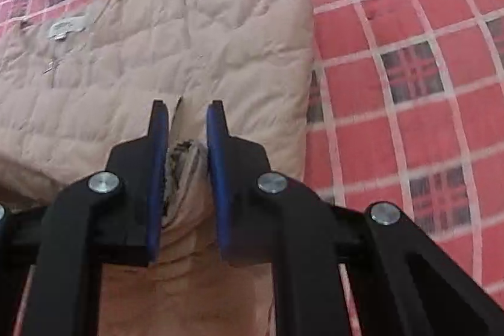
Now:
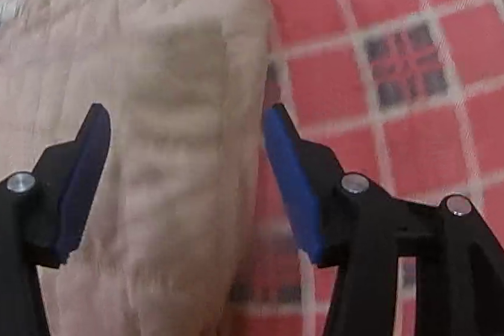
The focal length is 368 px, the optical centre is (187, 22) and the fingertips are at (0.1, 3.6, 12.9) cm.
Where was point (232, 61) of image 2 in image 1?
[287, 69]
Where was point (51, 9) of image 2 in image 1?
[122, 25]
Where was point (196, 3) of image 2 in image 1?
[257, 24]
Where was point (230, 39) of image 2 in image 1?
[285, 52]
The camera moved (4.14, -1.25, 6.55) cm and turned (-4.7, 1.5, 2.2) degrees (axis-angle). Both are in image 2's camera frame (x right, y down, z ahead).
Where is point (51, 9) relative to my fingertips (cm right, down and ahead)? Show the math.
Match in image 1: (122, 25)
Lens distortion: too large to triangulate
Estimated depth ≈ 30.2 cm
Right of the camera ≈ -11.8 cm
Down from the camera ≈ -1.1 cm
Offset = (right, down, depth) - fingertips = (-11.8, -1.1, 30.2) - (0.1, 3.6, 12.9) = (-11.9, -4.7, 17.3) cm
Would closing now pinch that exact spot? no
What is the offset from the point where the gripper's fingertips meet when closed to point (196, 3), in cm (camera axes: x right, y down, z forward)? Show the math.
Match in image 1: (257, 24)
Lens distortion: small
Without the rotation = (257, 24) rotated by (4.7, -1.5, -2.2) degrees = (247, -9)
Disparity in x = 247 - 196 = 51 px
Pixels from centre = 247 - 187 = 60 px
Depth = (focal length · move right - pixels from centre · move ahead) / disparity = (368 · 4.14 - 60 · 6.55) / 51 = (1523.52 - 393) / 51 = 1130.52 / 51 = 22.2 cm
Right of the camera = (x - centre x) · depth / focal length = (196 - 187) · 22.2 / 368 = 0.5 cm
Down from the camera = (y - centre y) · depth / focal length = (3 - 22) · 22.2 / 368 = -1.1 cm
Offset = (right, down, depth) - fingertips = (0.5, -1.1, 22.2) - (0.1, 3.6, 12.9) = (0.4, -4.7, 9.3) cm
Would closing now pinch that exact spot? no
